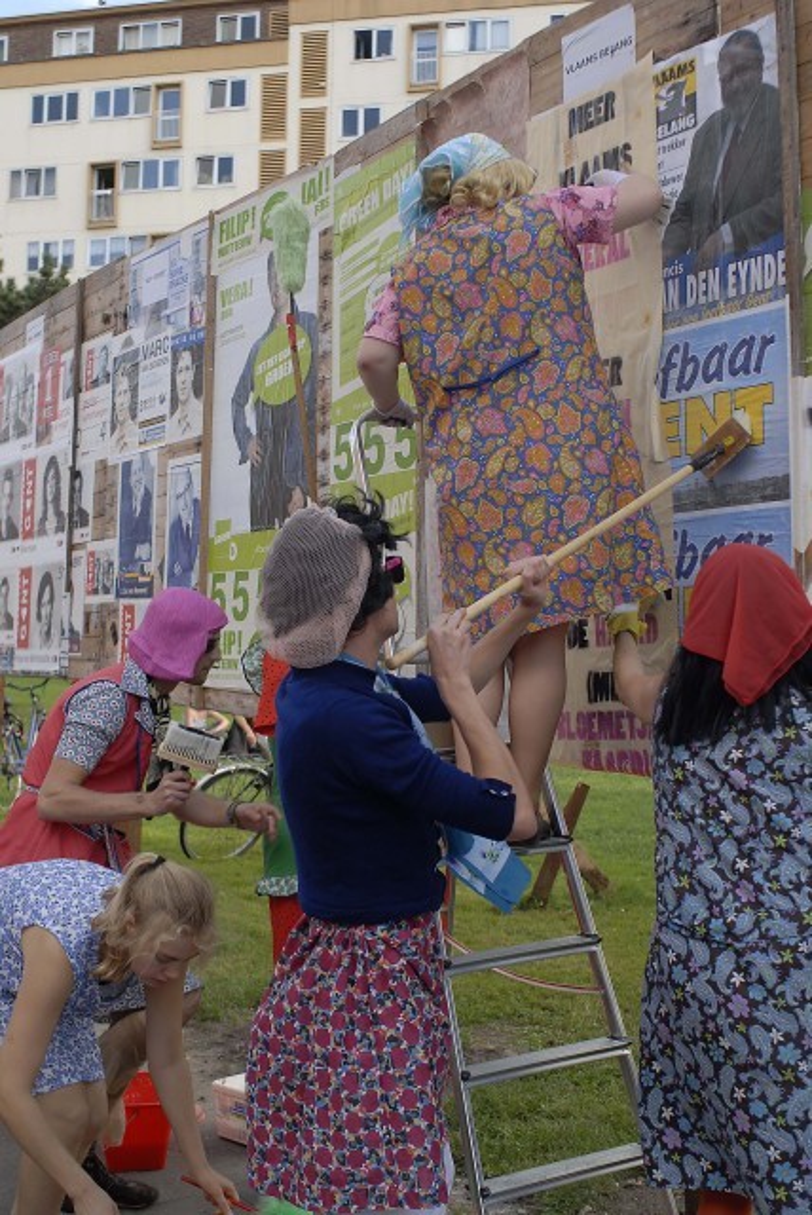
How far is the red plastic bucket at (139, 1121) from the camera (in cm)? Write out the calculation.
Edge pixels: (147, 1070), (114, 1172)
Actual span ≈ 29.4 cm
Apparent span = √((147 - 114)² + (1172 - 1070)²) = 107 px
Focal length ≈ 1480 px
Depth = focal length · actual span / apparent span = 1480 · 29.4 / 107 = 406.7 cm
